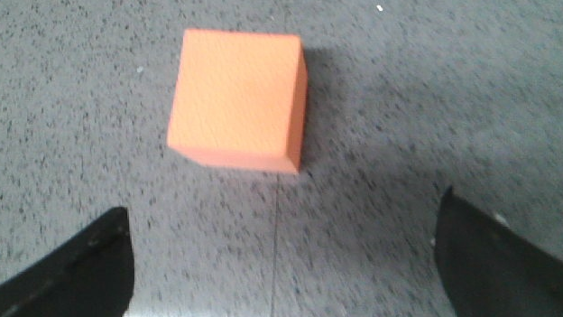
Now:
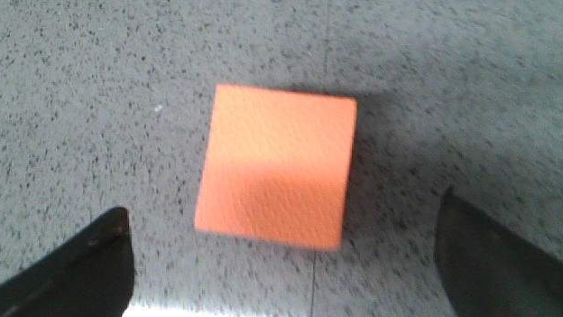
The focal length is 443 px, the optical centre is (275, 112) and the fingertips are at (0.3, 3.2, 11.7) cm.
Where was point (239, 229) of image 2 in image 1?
[204, 144]
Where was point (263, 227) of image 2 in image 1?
[223, 140]
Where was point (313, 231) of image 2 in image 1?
[264, 141]
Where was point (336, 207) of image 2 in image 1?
[284, 121]
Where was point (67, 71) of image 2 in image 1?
[60, 41]
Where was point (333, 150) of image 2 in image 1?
[281, 76]
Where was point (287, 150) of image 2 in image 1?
[243, 79]
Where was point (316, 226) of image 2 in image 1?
[266, 137]
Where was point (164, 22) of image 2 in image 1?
out of view
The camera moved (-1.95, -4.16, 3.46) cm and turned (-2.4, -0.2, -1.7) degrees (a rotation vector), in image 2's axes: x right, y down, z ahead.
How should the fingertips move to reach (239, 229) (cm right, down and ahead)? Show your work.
Same point in image 1: (204, 144)
Lens distortion: small
With the camera's turn undone = (204, 144) rotated by (2.4, 0.2, 1.7) degrees = (205, 123)
Disparity in y = 123 - 229 = -106 px
Pixels from centre = 123 - 112 = 11 px
Depth = (focal length * move down - pixels from centre * move ahead) / disparity = (443 * (-4.16) - 11 * 3.46) / (-106) = (-1842.88 - 38.06) / (-106) = -1880.94 / (-106) = 17.7 cm
Right of the camera = (x - centre x) * depth / focal length = (239 - 275) * 17.7 / 443 = -1.4 cm
Down from the camera = (y - centre y) * depth / focal length = (229 - 112) * 17.7 / 443 = 4.7 cm
Offset = (right, down, depth) - fingertips = (-1.4, 4.7, 17.7) - (0.3, 3.2, 11.7) = (-1.7, 1.5, 6.0) cm
Between the fingers? no
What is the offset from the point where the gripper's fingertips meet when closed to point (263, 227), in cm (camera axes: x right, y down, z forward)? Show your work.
Same point in image 1: (223, 140)
Lens distortion: small
With the camera's turn undone = (223, 140) rotated by (2.4, 0.2, 1.7) degrees = (224, 120)
Disparity in y = 120 - 227 = -107 px
Pixels from centre = 120 - 112 = 8 px
Depth = (focal length * move down - pixels from centre * move ahead) / disparity = (443 * (-4.16) - 8 * 3.46) / (-107) = (-1842.88 - 27.68) / (-107) = -1870.56 / (-107) = 17.5 cm
Right of the camera = (x - centre x) * depth / focal length = (263 - 275) * 17.5 / 443 = -0.5 cm
Down from the camera = (y - centre y) * depth / focal length = (227 - 112) * 17.5 / 443 = 4.5 cm
Offset = (right, down, depth) - fingertips = (-0.5, 4.5, 17.5) - (0.3, 3.2, 11.7) = (-0.8, 1.3, 5.8) cm
Between the fingers? no
